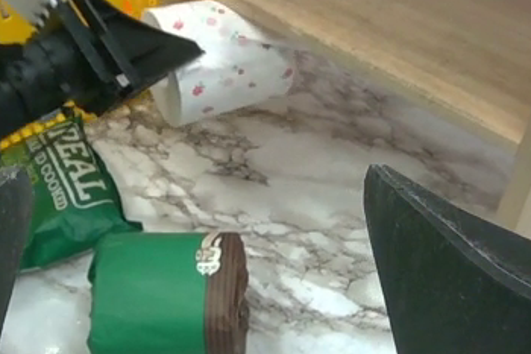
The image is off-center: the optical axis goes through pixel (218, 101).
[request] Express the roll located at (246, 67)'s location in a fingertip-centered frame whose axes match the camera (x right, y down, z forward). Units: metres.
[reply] [0.032, -0.051, 0.388]
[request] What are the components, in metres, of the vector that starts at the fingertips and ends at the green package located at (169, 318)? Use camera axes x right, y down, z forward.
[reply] [-0.030, 0.139, 0.288]
